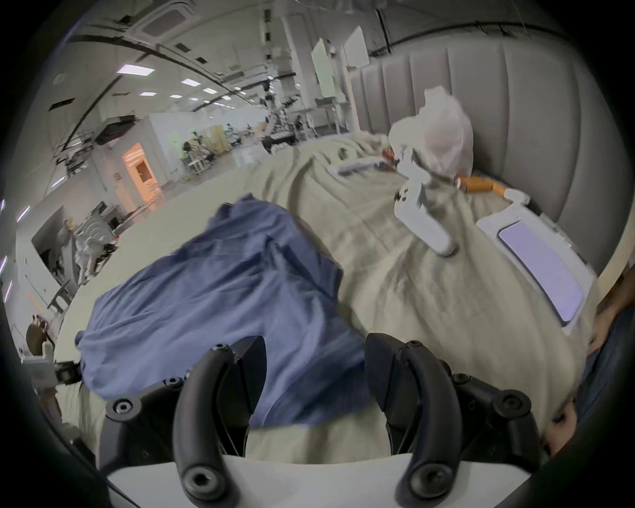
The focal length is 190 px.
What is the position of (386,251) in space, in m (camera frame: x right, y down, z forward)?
(0.081, -0.003, 0.211)

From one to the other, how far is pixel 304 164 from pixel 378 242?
1.343 feet

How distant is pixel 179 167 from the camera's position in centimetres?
496.0

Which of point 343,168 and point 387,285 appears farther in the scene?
point 343,168

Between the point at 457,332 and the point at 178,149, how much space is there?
7.81 metres

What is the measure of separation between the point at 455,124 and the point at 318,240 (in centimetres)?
34.3

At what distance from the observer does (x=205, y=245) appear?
11.17 inches

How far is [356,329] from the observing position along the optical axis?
15.2 centimetres

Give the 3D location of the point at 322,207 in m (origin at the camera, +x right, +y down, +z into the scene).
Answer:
(0.008, -0.080, 0.314)

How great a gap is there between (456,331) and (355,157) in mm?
485

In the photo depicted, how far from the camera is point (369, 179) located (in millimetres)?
363

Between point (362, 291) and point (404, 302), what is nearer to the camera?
point (404, 302)

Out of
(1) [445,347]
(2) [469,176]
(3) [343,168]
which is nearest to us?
(1) [445,347]

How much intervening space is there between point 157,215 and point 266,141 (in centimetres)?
342.2

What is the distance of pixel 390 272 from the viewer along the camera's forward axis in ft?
0.62

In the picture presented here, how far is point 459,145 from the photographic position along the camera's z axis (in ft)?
0.82

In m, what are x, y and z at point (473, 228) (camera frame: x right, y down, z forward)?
(0.218, -0.036, 0.203)

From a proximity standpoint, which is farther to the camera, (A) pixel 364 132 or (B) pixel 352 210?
(A) pixel 364 132

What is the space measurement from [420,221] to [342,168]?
25.9 cm

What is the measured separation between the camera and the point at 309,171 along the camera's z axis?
1.546 ft

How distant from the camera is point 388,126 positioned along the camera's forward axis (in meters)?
0.59

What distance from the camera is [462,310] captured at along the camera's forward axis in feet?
0.45

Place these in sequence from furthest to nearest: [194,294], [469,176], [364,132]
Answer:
[364,132] → [469,176] → [194,294]
